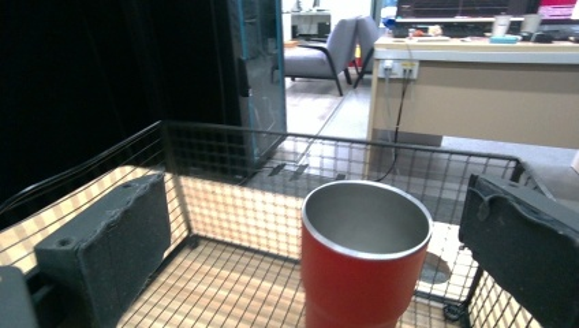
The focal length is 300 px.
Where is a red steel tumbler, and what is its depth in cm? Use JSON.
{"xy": [363, 256], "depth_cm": 16.5}
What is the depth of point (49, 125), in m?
1.024
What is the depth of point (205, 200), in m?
0.454
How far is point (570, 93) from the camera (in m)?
1.183
